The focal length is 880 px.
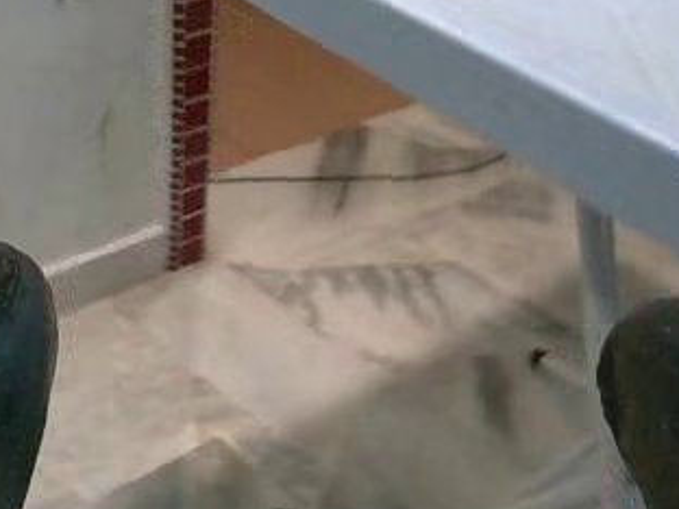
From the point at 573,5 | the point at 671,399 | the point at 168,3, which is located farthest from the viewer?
the point at 168,3

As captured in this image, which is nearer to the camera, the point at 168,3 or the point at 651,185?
the point at 651,185

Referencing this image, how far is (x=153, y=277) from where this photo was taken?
131.0 centimetres

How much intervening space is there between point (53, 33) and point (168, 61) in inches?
6.62

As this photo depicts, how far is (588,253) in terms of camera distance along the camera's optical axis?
643 millimetres

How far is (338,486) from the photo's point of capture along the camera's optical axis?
3.479ft

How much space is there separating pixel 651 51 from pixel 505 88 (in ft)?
0.245

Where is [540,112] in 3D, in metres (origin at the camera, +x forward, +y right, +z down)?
(0.380, 0.083, -0.059)

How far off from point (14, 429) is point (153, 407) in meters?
1.070

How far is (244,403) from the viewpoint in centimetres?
114.4

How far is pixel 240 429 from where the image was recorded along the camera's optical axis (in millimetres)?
1106

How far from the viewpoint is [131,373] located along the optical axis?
3.793 feet

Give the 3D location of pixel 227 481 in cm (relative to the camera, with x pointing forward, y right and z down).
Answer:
(103.9, -13.5, 27.2)

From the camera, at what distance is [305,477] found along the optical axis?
106.2 centimetres

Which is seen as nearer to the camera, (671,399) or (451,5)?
(671,399)

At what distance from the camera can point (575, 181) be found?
37.6 centimetres

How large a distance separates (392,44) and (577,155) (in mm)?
111

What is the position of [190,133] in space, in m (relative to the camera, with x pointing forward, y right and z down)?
(1.211, -0.208, -0.167)

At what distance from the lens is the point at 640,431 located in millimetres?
97

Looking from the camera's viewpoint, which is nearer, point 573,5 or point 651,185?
point 651,185

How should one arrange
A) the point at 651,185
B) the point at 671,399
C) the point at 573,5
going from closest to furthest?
the point at 671,399
the point at 651,185
the point at 573,5

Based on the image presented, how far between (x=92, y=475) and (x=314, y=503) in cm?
26.6

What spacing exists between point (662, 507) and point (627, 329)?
2.0cm
